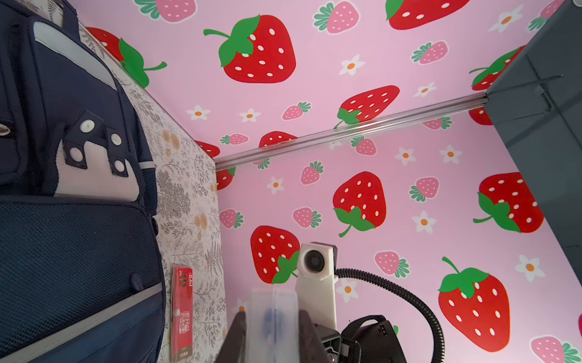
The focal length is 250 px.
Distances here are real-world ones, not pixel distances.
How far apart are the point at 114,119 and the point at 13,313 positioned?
23.6 centimetres

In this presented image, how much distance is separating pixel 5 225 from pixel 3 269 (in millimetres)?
29

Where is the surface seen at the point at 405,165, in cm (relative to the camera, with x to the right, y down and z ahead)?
(37.3, -5.0, 84.9)

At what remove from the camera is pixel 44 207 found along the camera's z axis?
0.618ft

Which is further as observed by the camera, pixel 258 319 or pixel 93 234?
pixel 93 234

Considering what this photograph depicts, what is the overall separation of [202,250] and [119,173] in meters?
0.403

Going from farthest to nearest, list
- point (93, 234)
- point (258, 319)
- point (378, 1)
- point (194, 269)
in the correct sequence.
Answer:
point (194, 269) → point (378, 1) → point (93, 234) → point (258, 319)

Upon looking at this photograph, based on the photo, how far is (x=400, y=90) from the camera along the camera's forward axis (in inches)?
30.44

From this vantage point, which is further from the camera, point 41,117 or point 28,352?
point 41,117

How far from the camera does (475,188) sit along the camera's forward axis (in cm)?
79.6

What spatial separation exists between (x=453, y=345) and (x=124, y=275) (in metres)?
0.805

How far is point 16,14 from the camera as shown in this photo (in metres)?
0.228

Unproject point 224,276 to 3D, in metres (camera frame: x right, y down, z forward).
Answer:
(-0.229, 0.301, 0.814)

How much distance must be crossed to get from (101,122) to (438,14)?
66.8cm

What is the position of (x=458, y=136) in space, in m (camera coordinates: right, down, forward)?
(0.547, -0.139, 0.857)

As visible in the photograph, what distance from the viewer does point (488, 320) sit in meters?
0.690

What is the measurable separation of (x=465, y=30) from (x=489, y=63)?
19.3 centimetres

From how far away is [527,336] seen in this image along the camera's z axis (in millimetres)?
671

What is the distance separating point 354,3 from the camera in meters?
0.492

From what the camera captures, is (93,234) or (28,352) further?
(93,234)

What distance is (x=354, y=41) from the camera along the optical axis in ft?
1.886

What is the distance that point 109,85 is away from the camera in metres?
0.321

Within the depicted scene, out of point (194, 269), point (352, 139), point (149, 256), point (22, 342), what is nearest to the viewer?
point (22, 342)
